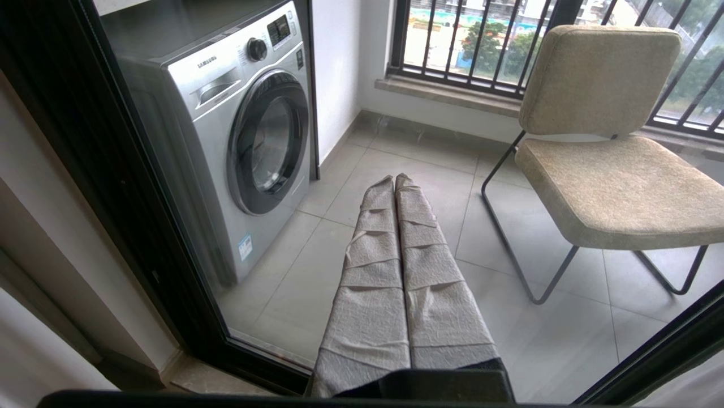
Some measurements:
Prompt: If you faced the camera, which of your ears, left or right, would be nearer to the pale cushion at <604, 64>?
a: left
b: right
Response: a

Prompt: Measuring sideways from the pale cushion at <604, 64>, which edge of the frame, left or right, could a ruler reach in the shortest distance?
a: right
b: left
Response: a

